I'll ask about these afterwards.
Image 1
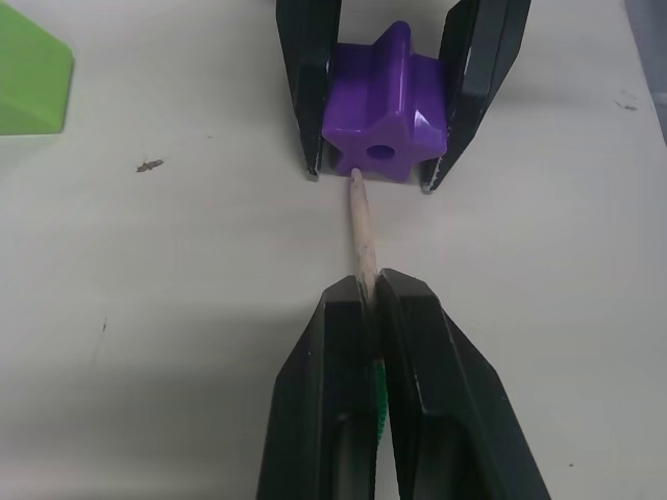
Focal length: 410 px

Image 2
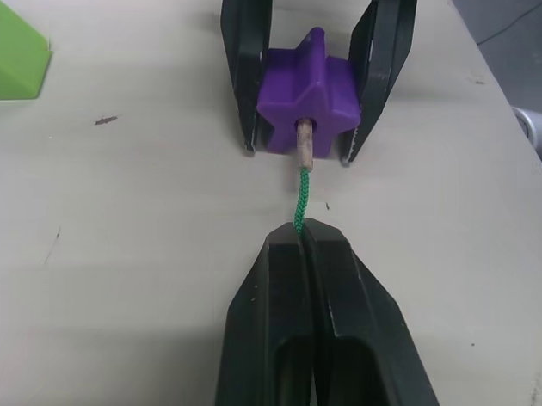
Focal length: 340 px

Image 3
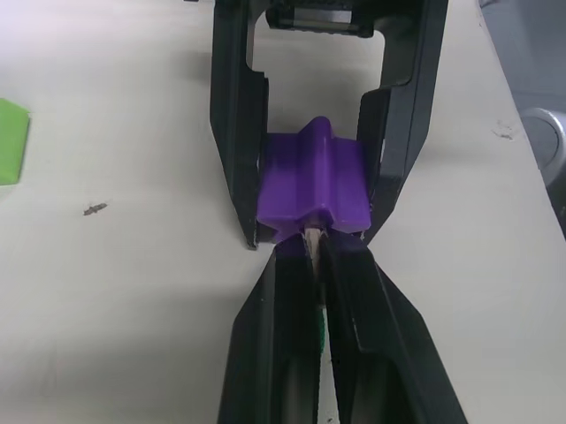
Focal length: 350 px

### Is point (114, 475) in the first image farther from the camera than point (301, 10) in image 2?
No

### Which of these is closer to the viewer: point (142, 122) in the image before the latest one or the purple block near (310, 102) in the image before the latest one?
The purple block near (310, 102) in the image before the latest one

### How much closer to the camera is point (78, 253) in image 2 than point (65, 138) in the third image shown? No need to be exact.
0.03 m

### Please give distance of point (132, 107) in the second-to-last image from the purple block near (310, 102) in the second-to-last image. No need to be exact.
About 0.07 m

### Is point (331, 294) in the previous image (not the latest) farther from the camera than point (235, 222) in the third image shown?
No

